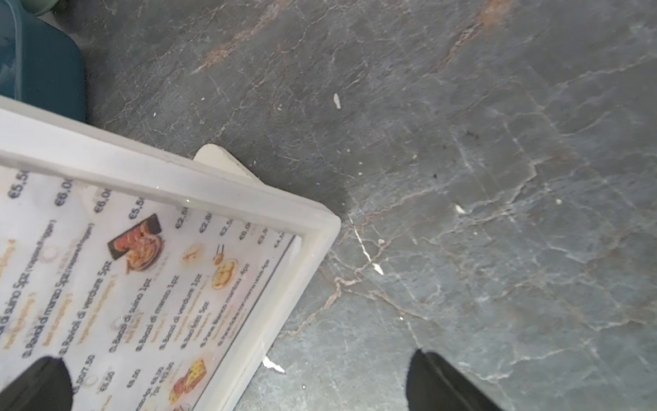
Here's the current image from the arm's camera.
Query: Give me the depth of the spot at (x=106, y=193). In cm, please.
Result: Approx. 10.7 centimetres.
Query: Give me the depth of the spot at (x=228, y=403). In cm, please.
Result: Approx. 22.9 centimetres.
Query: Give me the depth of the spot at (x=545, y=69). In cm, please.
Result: Approx. 19.4 centimetres.
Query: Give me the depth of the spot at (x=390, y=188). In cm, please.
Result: Approx. 21.4 centimetres.
